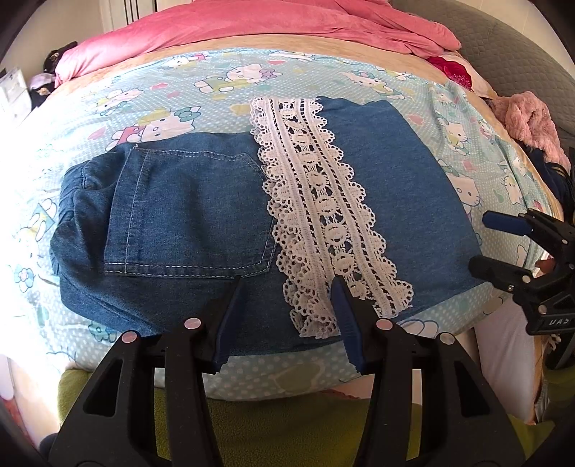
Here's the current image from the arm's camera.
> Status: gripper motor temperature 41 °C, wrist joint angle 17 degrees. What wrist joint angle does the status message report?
The reported wrist joint angle is 17 degrees.
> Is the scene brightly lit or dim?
The scene is brightly lit.
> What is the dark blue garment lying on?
The dark blue garment is lying on a bed covered with a printed sheet.
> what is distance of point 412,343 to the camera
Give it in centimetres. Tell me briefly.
Seen from the camera, point 412,343 lies at a depth of 6.2 centimetres.
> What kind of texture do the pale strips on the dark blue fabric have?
Openwork lace with scalloped edges
